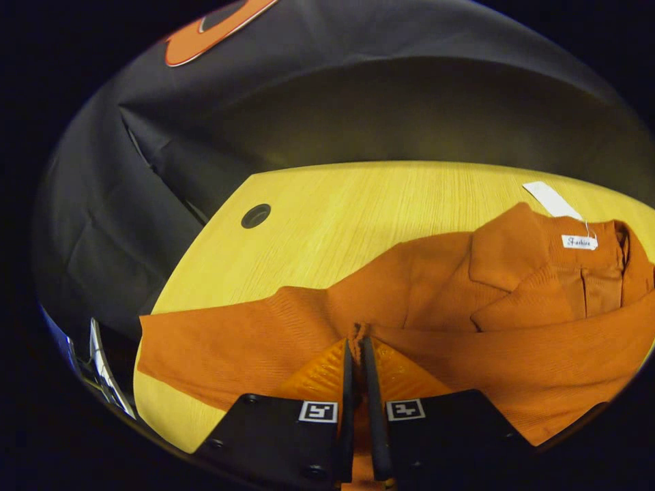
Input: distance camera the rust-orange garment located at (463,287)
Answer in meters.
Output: 0.148 m
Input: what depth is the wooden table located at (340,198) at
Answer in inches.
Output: 11.2 in
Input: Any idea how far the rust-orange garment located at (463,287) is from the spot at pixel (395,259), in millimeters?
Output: 68 mm
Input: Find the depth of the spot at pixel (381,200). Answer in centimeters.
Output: 25.8 cm
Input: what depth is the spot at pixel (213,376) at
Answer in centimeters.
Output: 16.4 cm
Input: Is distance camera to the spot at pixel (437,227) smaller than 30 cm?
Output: yes
